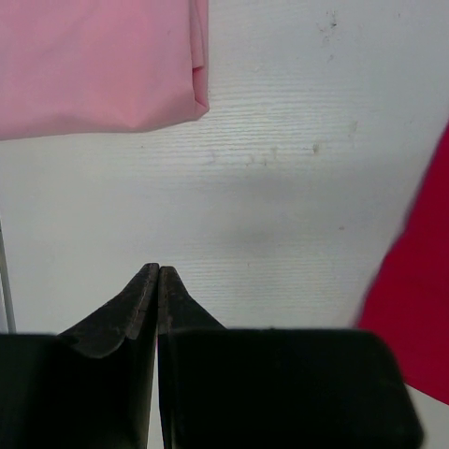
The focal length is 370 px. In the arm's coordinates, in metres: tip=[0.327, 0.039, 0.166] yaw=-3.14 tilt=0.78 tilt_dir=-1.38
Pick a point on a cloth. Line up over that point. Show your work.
Cloth: at (7, 69)
Going straight down, the gripper lands at: (201, 229)
Gap right in the image ≈ -0.153 m
Gap up in the image ≈ 0.126 m
Image right, in the arm's axes = (cos(yaw), sin(yaw)) = (cos(-3.14), sin(-3.14)) = (-1.000, -0.002)
Image up, in the arm's axes = (-sin(yaw), cos(yaw)) = (0.002, -1.000)
Move = gap right × image right + gap up × image up = -0.153 × (-1.000, -0.002) + 0.126 × (0.002, -1.000) = (0.153, -0.126) m
New position = tip + move = (0.327, 0.039) + (0.153, -0.126) = (0.480, -0.087) m
Distance to move = √(0.153² + (-0.126)²) = 0.198 m
Lined up before moving (within 0.02 m)? 0.198 ≥ 0.02, so no
